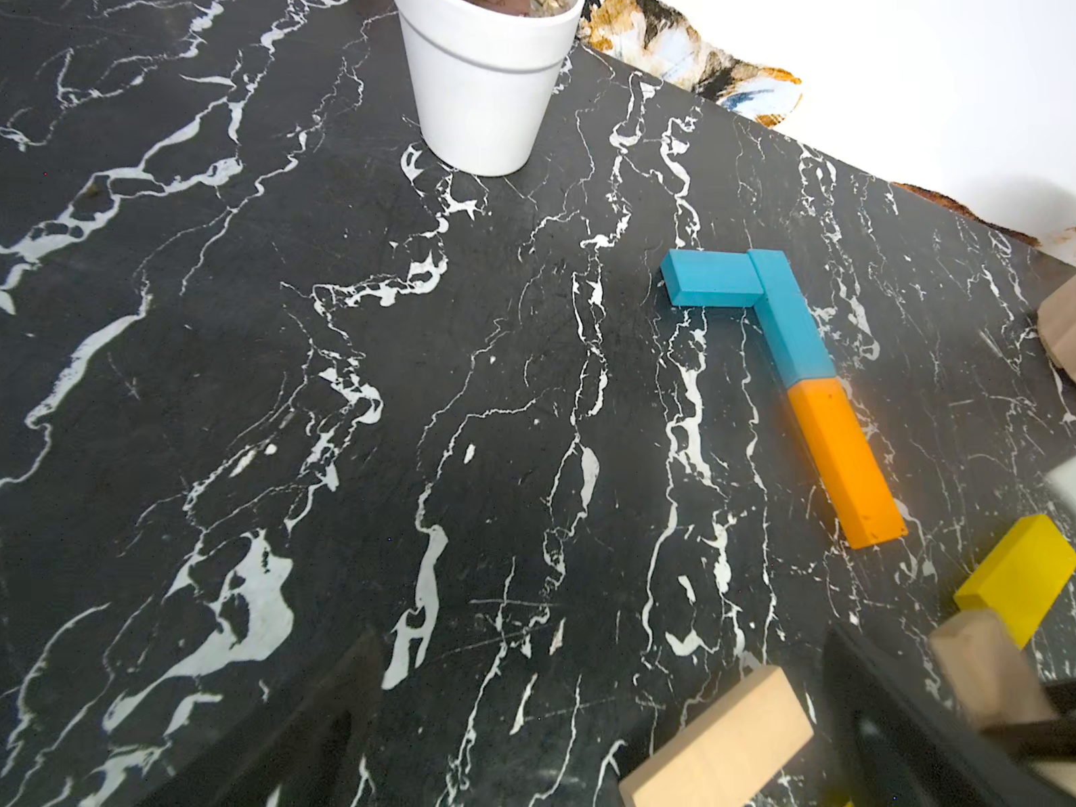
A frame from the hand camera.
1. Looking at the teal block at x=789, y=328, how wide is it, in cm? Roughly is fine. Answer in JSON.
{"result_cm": 3}
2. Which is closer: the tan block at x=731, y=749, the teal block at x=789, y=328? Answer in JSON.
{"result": "tan block"}
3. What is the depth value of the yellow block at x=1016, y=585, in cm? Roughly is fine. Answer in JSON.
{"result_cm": 24}
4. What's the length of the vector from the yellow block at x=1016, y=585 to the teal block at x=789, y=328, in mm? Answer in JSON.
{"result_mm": 170}
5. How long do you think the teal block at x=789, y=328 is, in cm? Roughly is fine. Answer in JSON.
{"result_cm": 9}
